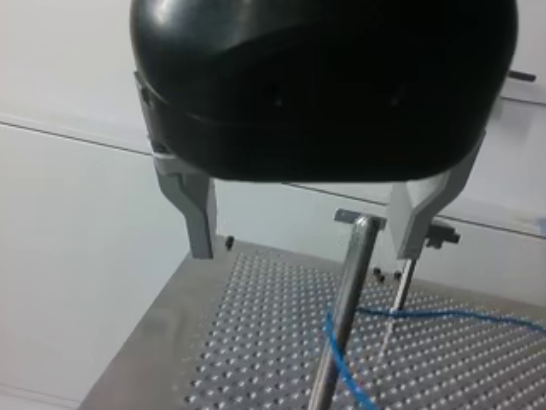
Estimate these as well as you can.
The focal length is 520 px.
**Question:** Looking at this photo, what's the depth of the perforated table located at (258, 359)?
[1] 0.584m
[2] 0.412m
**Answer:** [2] 0.412m

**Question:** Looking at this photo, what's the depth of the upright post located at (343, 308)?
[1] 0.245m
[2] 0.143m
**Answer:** [1] 0.245m

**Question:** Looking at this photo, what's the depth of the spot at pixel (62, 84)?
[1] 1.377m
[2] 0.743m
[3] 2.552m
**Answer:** [1] 1.377m

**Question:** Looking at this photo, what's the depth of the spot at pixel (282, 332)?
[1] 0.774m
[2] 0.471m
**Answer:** [2] 0.471m

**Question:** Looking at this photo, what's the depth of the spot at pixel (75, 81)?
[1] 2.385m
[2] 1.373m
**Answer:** [2] 1.373m

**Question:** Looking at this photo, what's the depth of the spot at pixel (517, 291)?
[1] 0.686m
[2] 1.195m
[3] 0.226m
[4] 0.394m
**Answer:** [2] 1.195m

